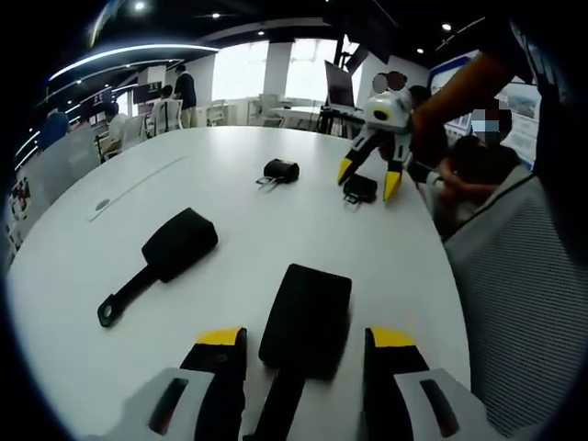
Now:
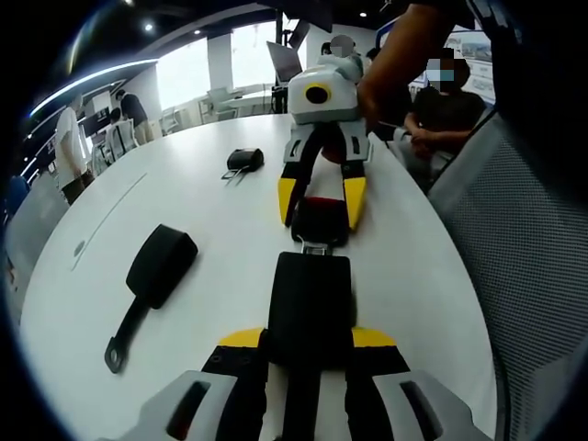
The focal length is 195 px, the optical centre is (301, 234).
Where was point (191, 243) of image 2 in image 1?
[214, 233]
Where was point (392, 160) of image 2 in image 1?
[420, 202]
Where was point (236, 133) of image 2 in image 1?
[278, 143]
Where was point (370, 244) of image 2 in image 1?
[379, 276]
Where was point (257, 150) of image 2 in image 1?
[295, 164]
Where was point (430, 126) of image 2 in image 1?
[463, 175]
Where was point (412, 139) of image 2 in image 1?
[444, 184]
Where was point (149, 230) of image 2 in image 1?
[177, 210]
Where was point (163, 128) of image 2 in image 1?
[208, 117]
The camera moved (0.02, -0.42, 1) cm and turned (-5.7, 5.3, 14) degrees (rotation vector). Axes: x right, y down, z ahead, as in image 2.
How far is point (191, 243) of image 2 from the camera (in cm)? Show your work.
In image 1: (214, 233)
Lens distortion: too large to triangulate
Depth by eye ≈ 15.9 cm
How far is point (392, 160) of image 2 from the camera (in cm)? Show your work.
In image 1: (420, 202)
Lens distortion: too large to triangulate
Depth by eye ≈ 31.8 cm
